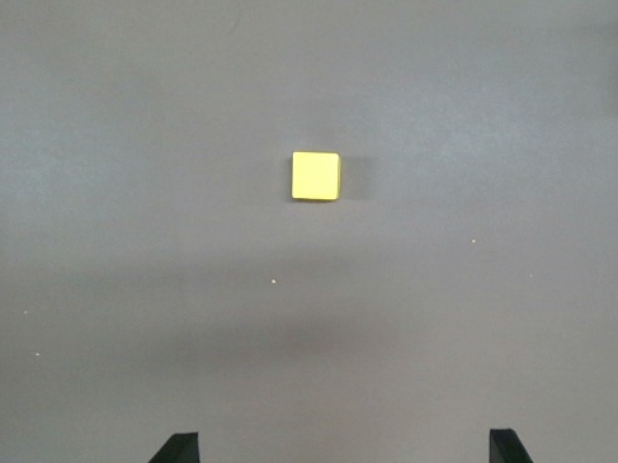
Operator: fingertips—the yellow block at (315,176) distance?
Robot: 39.6 cm
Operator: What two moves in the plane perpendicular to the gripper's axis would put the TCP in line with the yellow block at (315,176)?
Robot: left by 5.2 cm, up by 10.7 cm
